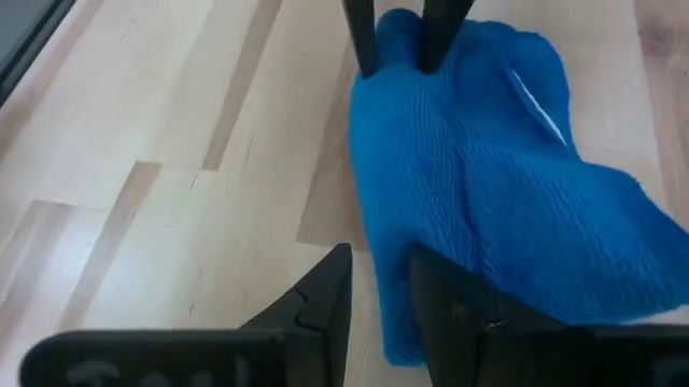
The planar move that aligns the end effector with the blue towel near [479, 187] is 1.5 inches to the right and 0.6 inches up.
The distance between the lens and the blue towel is 4.8 inches.
